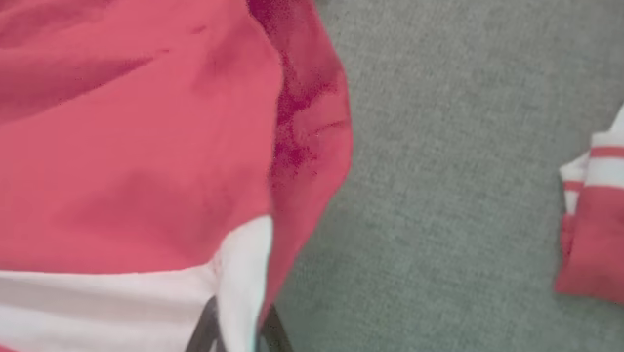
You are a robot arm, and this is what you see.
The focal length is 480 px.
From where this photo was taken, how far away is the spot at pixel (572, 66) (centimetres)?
19.4 centimetres
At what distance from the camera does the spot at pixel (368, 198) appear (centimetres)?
18.5 centimetres
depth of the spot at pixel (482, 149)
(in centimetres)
18.6 centimetres
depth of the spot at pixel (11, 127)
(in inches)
7.4 inches
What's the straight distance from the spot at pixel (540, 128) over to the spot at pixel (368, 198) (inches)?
2.5 inches
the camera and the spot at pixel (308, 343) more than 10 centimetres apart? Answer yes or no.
Yes
